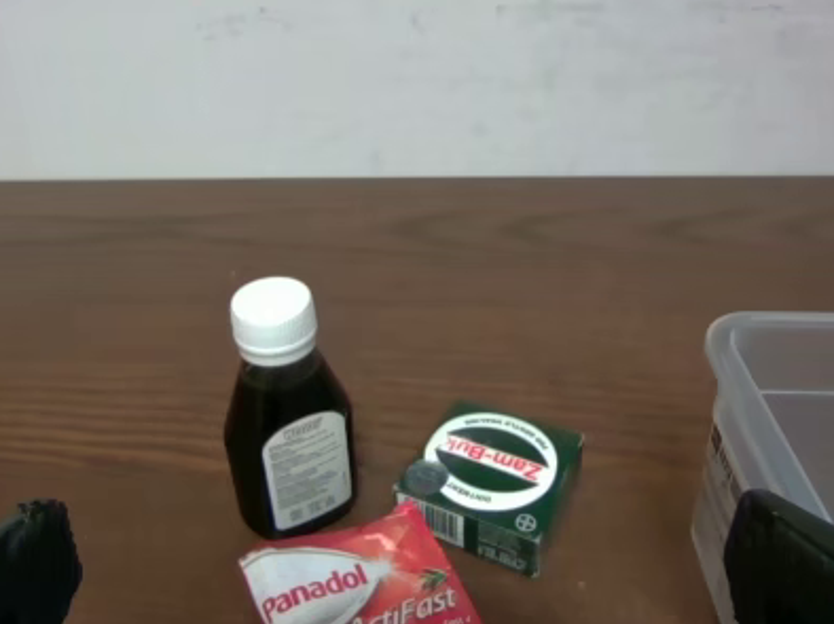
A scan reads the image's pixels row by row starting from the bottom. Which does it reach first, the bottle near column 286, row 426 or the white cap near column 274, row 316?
the bottle
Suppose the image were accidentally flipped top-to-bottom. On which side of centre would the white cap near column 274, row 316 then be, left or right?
left
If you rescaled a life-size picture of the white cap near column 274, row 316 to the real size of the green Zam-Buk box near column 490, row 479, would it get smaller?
no
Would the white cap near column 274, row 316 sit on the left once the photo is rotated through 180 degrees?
no
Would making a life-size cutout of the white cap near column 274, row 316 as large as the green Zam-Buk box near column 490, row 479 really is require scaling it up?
yes
